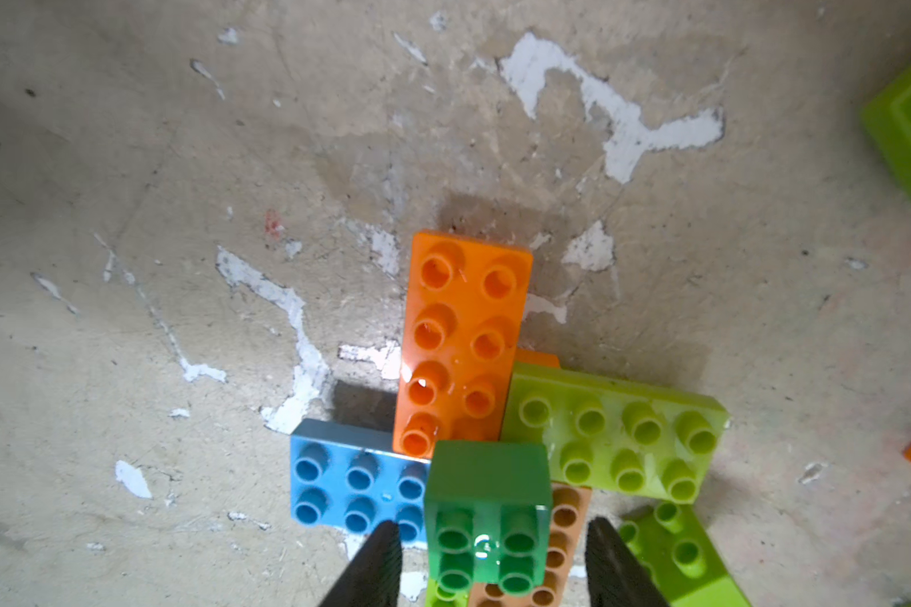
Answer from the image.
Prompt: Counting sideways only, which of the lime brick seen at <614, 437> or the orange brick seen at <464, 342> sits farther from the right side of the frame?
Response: the orange brick

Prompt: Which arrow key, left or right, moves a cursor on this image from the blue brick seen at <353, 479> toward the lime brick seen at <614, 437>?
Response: right

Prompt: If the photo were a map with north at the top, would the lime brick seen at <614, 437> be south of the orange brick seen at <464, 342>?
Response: yes

